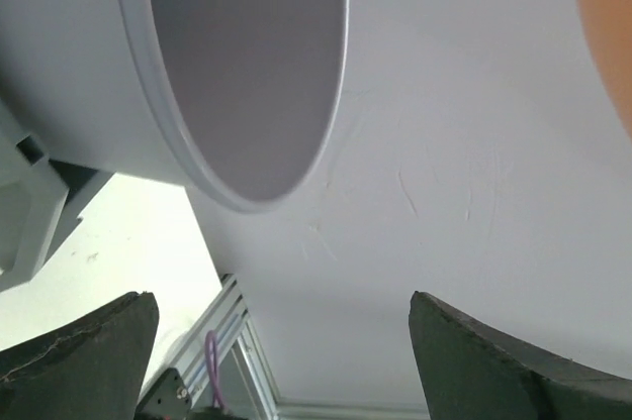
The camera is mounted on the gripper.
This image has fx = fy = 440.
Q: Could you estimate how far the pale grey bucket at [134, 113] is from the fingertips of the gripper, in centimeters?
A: 10.8
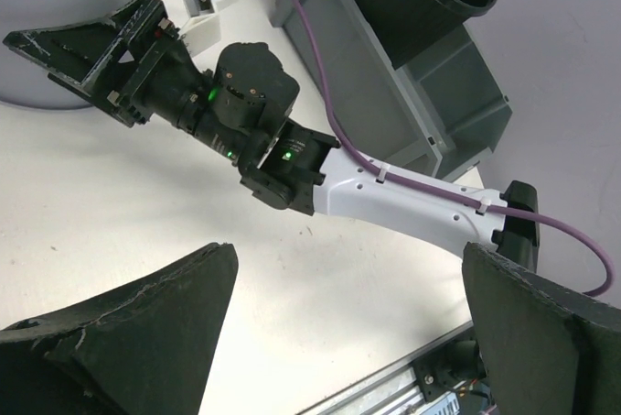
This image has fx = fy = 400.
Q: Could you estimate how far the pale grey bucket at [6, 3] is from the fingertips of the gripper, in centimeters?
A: 36.0
